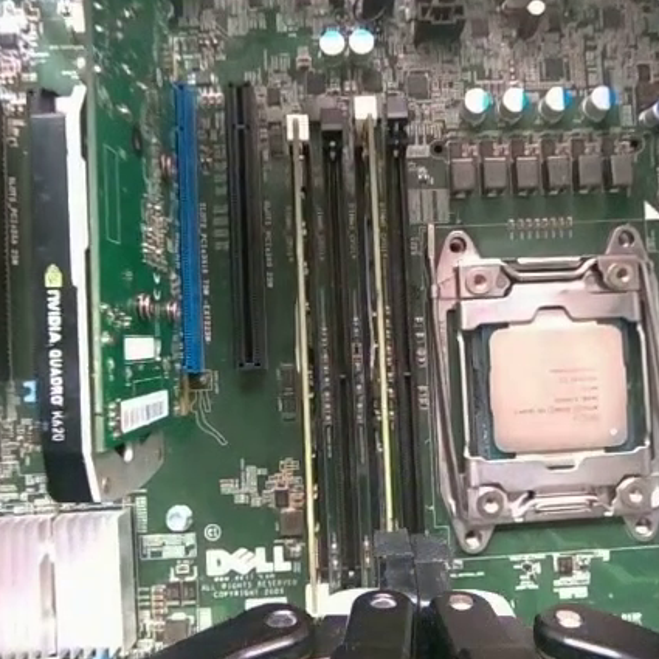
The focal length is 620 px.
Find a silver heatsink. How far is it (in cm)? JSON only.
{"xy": [50, 580], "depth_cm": 18.2}
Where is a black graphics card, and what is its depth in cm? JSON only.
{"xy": [61, 301], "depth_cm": 12.6}
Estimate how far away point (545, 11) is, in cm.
20.4
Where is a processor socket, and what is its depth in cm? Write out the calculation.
Location: (558, 386)
Endpoints: (546, 257), (561, 519)
Size in the image = √((561 - 546)² + (519 - 257)²) = 262 px
True size ≈ 8.3 cm
Distance from the camera = focal length × true size / size in the image = 620 × 8.3 / 262 = 19.6 cm
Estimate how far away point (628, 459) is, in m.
0.19
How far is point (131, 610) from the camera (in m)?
0.19
